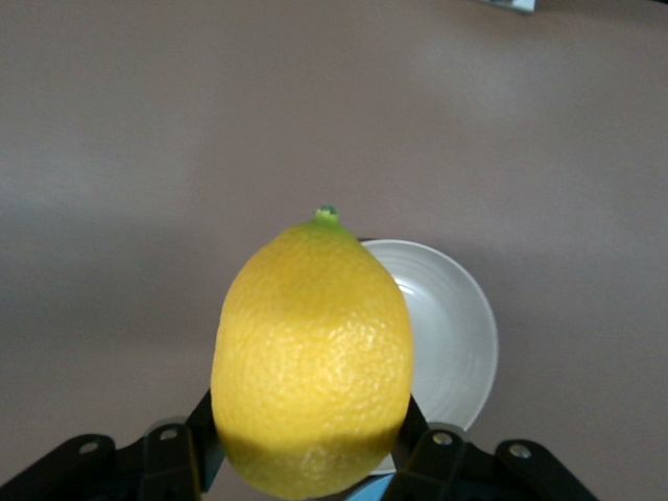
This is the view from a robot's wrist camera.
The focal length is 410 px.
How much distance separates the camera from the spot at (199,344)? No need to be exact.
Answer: roughly 32 cm
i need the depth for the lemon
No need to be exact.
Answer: roughly 11 cm
